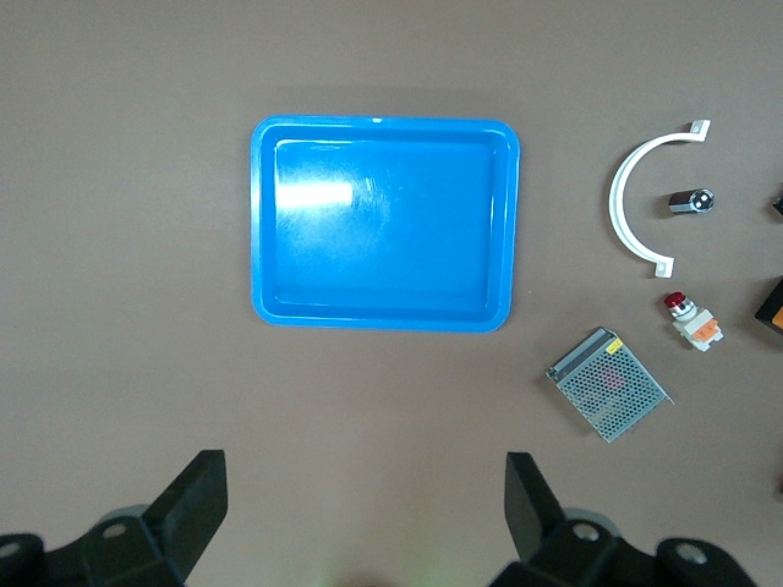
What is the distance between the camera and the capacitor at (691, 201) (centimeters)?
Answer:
56.5 centimeters.
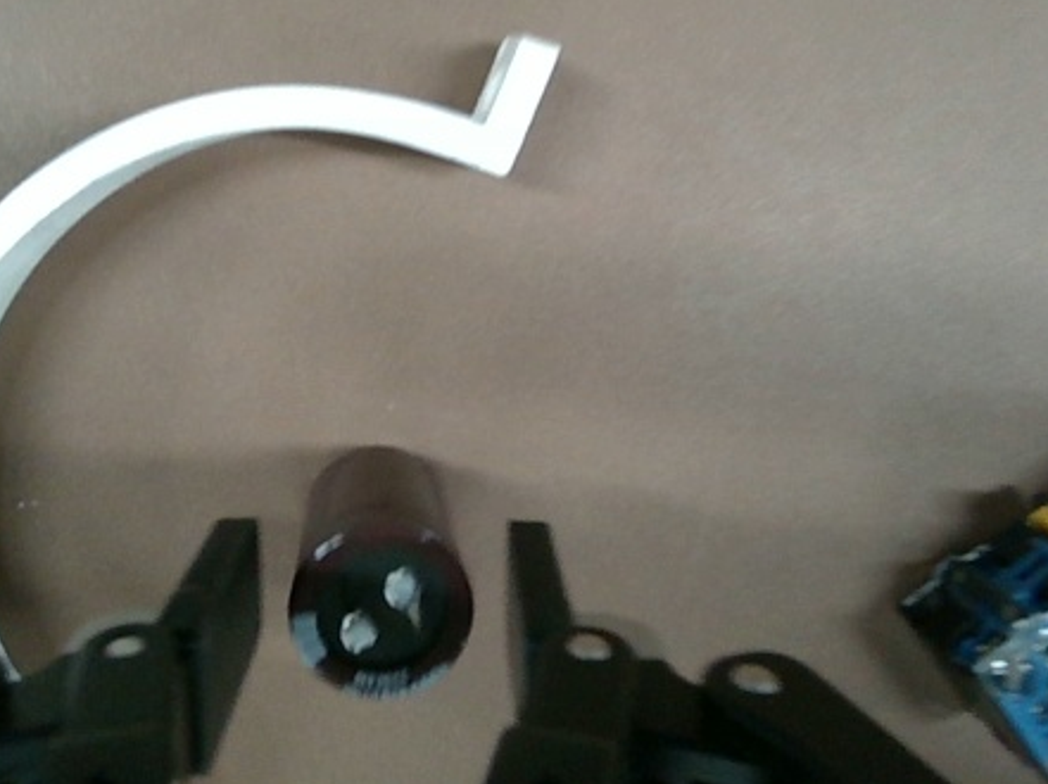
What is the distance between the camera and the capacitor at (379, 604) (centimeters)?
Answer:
14.2 centimeters.
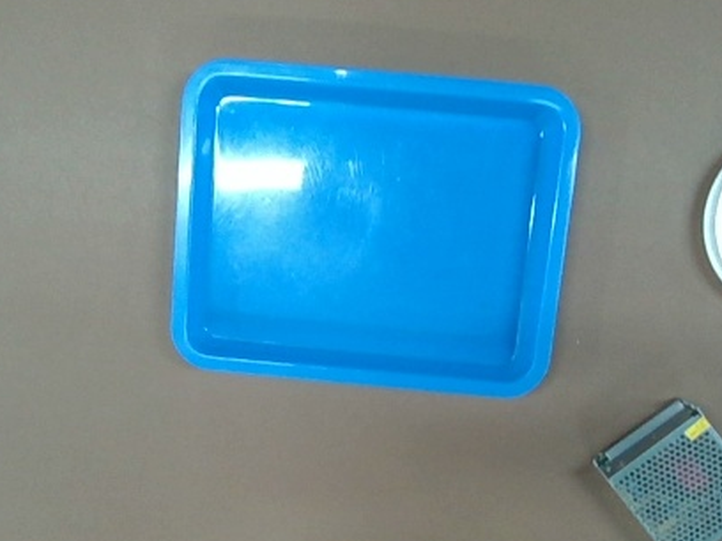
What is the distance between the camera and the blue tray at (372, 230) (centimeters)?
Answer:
61.5 centimeters.
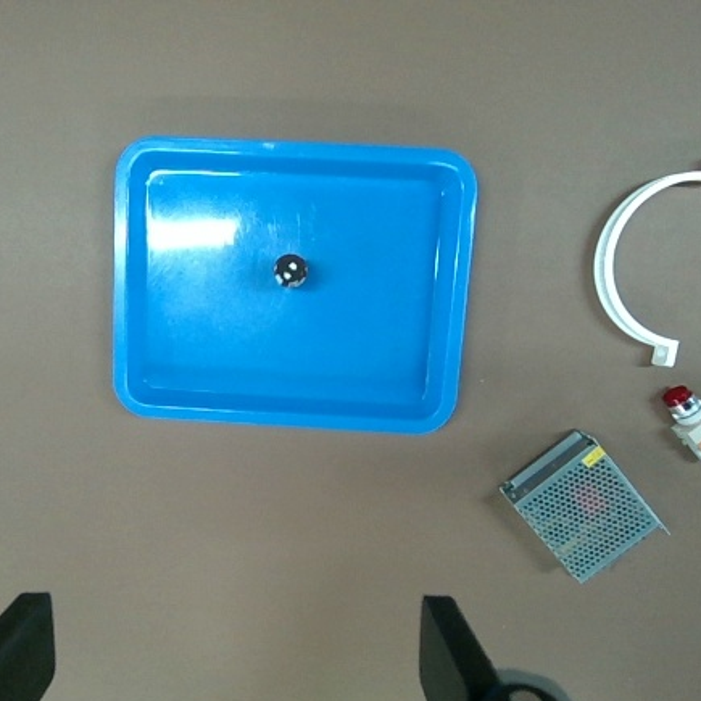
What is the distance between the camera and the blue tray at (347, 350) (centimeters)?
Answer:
62.8 centimeters.
